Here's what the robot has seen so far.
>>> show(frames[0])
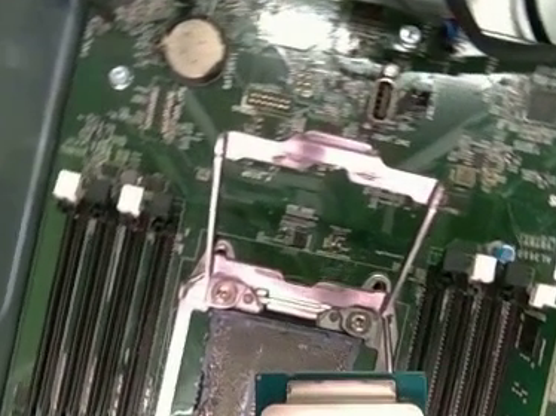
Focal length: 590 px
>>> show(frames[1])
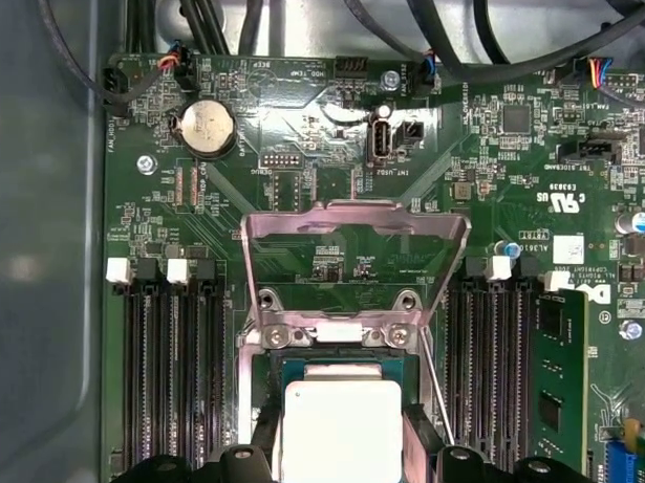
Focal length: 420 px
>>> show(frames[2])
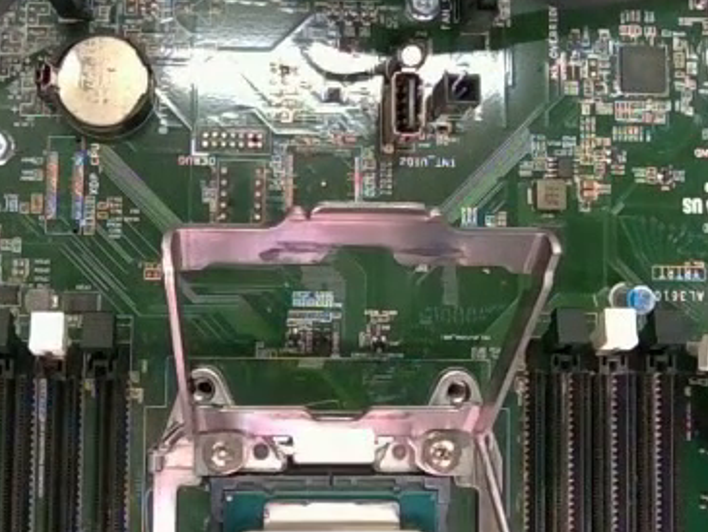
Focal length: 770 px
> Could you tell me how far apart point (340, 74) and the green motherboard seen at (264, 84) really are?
0.7 in.
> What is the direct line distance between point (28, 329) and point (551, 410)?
4.5 in.
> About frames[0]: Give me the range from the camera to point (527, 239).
8.0 in.
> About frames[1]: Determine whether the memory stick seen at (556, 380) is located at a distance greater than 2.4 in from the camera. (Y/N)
Y.
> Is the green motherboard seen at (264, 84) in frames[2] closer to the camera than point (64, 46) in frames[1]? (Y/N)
N.
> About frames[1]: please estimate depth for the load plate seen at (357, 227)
6.5 in.
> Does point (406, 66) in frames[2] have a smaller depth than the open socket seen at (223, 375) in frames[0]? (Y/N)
Y.
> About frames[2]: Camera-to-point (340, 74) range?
6.9 in.
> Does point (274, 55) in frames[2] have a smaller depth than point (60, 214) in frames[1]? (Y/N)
N.
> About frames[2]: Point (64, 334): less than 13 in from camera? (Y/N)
Y.
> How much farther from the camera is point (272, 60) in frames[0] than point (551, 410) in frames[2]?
1.3 in.
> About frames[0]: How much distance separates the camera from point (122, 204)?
7.4 in.
